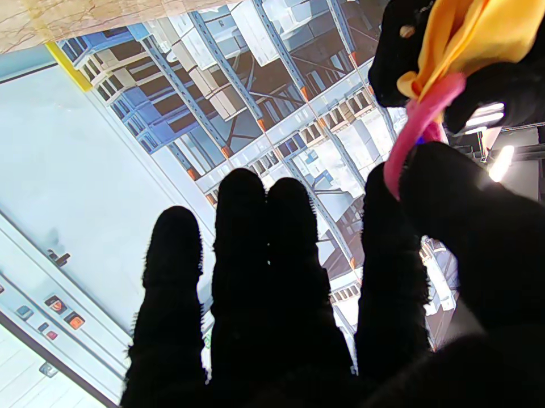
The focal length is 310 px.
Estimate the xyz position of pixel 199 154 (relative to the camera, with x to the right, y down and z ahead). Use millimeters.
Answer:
(-114, -78, 507)

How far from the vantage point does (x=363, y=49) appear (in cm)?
80.2

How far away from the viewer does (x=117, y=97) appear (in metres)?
0.451

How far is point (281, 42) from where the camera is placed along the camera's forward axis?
63.4cm

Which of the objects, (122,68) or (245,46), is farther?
(245,46)

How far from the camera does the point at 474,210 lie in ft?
0.210

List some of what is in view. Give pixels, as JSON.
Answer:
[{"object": "pink band", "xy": [418, 126]}]

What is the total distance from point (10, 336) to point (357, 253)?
59.6 centimetres

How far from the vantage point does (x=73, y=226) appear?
41.3 centimetres

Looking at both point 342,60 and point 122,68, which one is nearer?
point 122,68

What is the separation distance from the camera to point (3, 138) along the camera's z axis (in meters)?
0.382

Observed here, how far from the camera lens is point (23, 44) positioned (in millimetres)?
379

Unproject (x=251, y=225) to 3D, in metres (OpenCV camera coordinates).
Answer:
(-0.007, 0.008, 0.117)

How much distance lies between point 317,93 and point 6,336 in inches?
25.08

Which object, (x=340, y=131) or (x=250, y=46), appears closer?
(x=250, y=46)

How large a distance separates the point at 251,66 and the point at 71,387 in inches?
21.90

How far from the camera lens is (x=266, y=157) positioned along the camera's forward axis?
0.583m

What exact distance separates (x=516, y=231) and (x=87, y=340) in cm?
48.1
